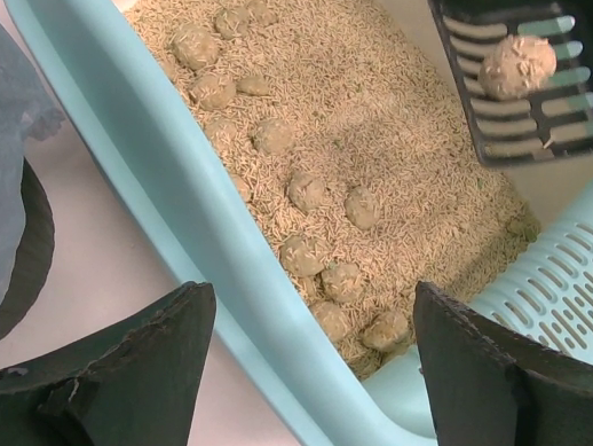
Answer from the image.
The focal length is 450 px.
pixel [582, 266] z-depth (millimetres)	302
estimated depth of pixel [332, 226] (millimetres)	353
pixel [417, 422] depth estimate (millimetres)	249
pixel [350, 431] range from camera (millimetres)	239
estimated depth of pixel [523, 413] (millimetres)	69
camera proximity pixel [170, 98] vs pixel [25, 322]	pixel [170, 98]
